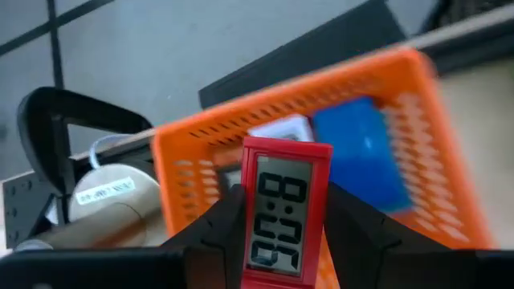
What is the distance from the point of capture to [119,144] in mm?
206

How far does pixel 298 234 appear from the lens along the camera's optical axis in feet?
0.313

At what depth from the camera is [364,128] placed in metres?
0.142

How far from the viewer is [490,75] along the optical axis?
15.7 cm

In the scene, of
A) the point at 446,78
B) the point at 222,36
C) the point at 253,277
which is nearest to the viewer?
the point at 253,277

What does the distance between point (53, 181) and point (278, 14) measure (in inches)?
41.74

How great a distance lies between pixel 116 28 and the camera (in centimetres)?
129.5

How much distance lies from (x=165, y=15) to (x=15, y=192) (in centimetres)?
122.0

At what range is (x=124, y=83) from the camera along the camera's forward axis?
1.248 m

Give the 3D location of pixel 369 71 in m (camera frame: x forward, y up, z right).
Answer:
(0.126, 0.037, 0.053)

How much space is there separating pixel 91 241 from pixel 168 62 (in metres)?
1.169

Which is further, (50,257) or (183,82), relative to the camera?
(183,82)

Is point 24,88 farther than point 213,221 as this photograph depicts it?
Yes

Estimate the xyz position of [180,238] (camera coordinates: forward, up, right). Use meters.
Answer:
(0.062, -0.022, -0.019)

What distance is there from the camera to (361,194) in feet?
0.458

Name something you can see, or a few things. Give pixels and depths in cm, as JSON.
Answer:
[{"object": "blue rectangle", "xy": [363, 152], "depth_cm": 14.0}, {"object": "digit display", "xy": [287, 212], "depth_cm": 9.6}]

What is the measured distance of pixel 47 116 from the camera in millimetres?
211

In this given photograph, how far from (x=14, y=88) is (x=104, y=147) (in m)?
1.797
